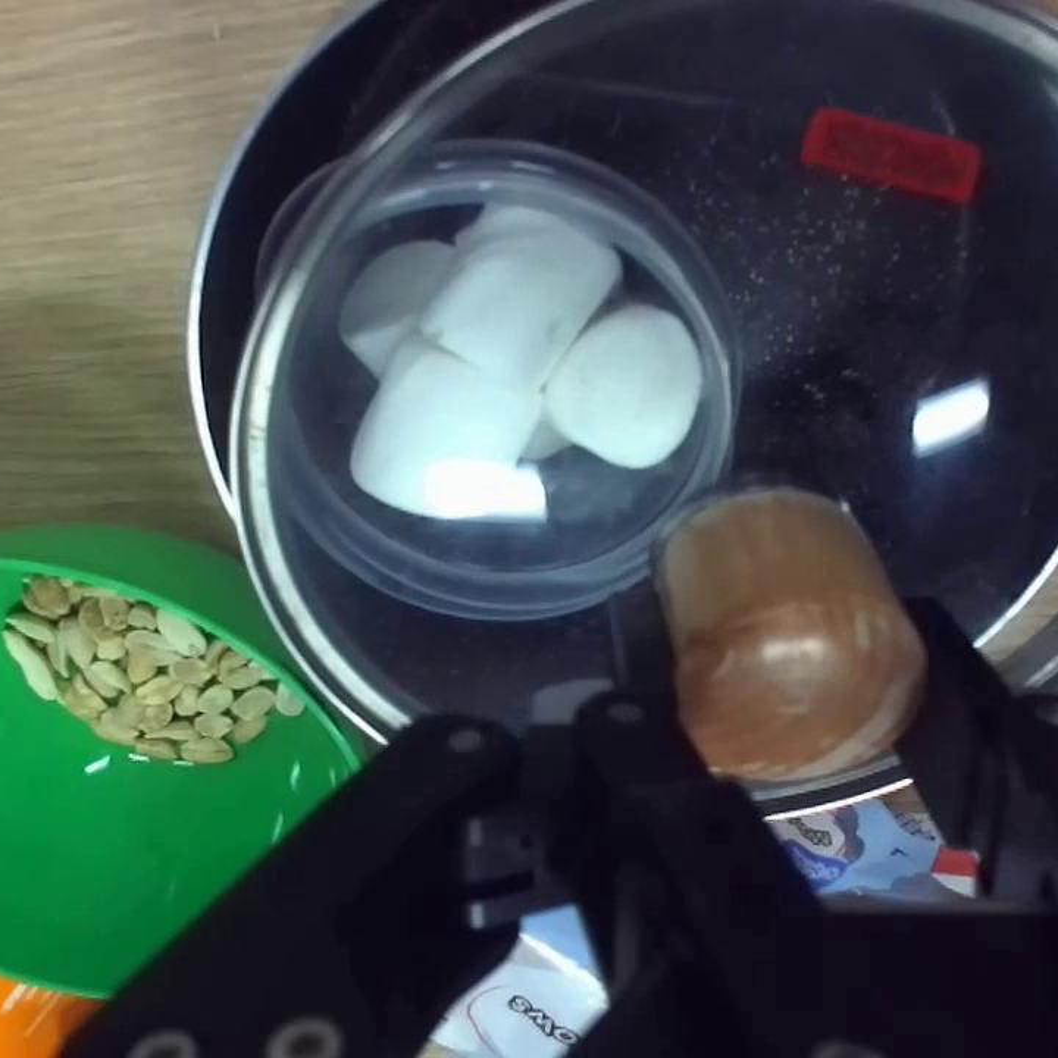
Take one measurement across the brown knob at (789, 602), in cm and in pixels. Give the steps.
Actual size: about 4.5 cm
Edges: (771, 487), (817, 777)
Apparent size = sqrt((817 - 771)^2 + (777 - 487)^2) = 294 px
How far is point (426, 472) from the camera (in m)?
0.199
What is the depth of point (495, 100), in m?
0.169
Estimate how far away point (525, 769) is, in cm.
12.3
